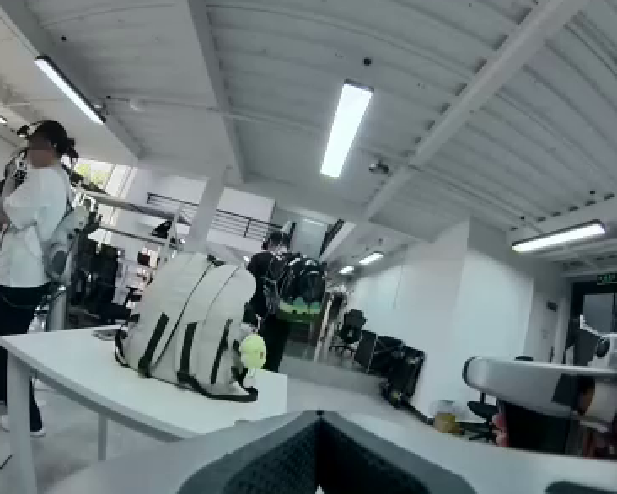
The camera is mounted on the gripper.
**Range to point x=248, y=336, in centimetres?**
67.8

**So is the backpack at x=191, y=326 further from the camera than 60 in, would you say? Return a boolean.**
false

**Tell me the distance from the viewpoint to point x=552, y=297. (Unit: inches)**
134.9

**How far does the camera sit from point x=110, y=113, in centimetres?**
288.6

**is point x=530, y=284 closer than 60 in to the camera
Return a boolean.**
false

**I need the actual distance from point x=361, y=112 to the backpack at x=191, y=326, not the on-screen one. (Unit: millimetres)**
1814

